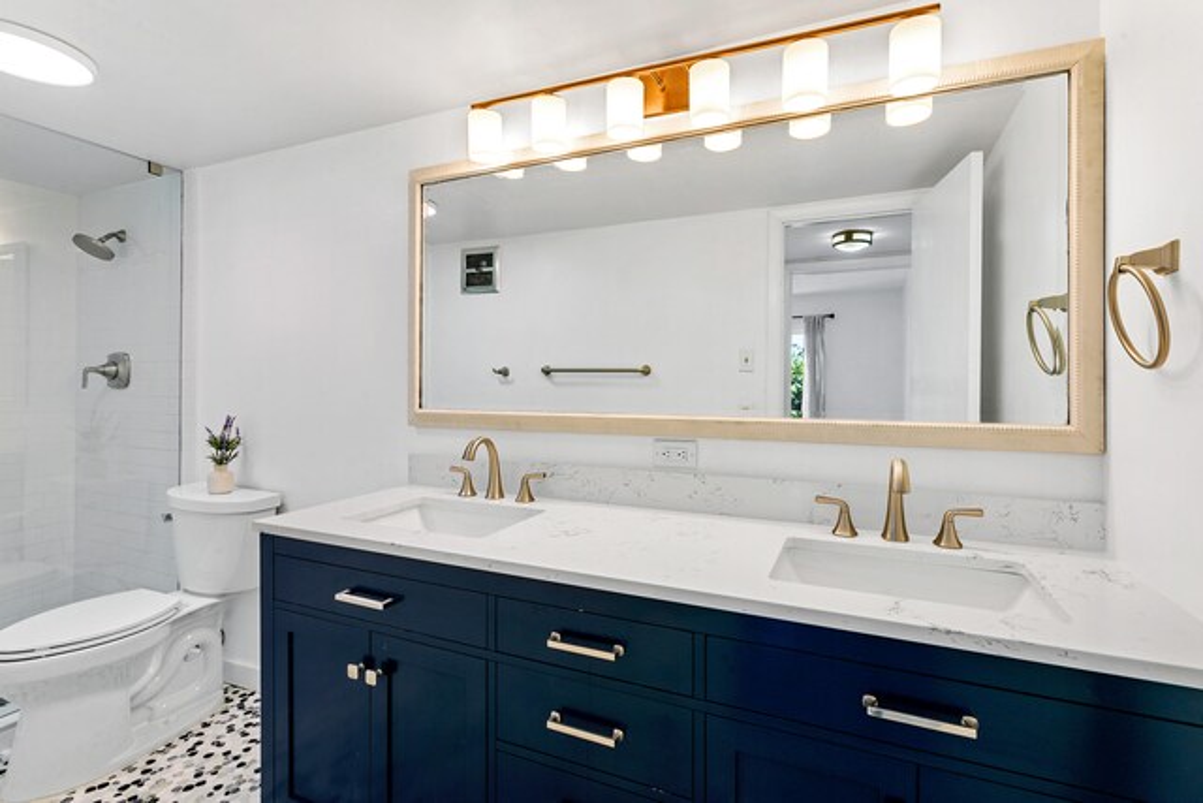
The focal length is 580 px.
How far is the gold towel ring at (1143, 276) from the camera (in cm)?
99.3
